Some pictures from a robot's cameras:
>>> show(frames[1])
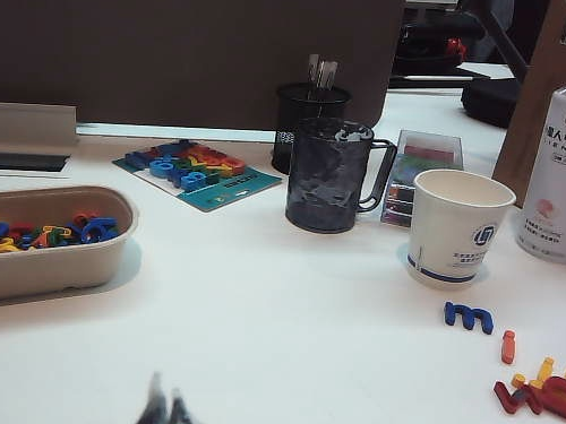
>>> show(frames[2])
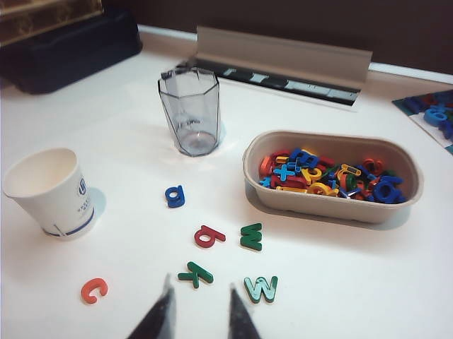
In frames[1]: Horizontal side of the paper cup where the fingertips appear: left
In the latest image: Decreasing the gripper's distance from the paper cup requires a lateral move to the left.
